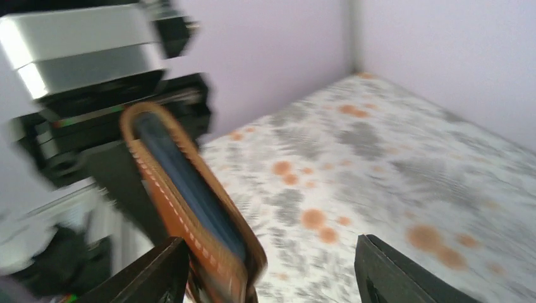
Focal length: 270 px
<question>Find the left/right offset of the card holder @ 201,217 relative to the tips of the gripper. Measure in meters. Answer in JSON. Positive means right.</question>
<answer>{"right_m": -0.020}</answer>
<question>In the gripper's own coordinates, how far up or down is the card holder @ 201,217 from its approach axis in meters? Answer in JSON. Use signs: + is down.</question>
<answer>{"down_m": -0.025}</answer>
